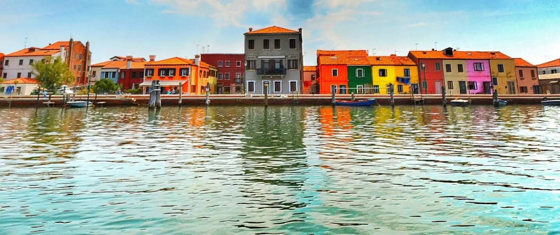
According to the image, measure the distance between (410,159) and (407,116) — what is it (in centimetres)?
1614

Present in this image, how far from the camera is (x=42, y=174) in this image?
23.4ft

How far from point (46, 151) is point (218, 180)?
7012 millimetres

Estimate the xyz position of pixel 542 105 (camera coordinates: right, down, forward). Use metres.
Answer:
(33.56, -1.58, 39.94)

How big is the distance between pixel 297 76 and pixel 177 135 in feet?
133

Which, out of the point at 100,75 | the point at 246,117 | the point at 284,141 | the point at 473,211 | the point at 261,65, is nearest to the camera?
the point at 473,211

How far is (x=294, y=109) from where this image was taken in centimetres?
3428

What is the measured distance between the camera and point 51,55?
220ft

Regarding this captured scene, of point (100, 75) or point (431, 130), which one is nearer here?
point (431, 130)

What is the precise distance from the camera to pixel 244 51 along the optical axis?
53.9 m

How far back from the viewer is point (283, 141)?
1206 centimetres

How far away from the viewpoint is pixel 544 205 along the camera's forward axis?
495 cm

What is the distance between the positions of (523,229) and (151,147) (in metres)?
10.2

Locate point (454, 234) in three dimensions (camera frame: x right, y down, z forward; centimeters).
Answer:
(221, 148, 396)

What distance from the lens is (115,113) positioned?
2803 cm

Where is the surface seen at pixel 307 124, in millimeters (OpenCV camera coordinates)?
(1608, 422, 18172)

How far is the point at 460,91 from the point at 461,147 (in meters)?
52.4

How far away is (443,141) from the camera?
11758mm

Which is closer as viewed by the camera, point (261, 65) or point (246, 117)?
point (246, 117)

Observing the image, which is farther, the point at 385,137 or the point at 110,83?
the point at 110,83

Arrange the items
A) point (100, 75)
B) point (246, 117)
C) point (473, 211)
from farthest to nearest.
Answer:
point (100, 75) > point (246, 117) > point (473, 211)

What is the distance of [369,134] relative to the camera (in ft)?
45.2

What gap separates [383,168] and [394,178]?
0.90 m
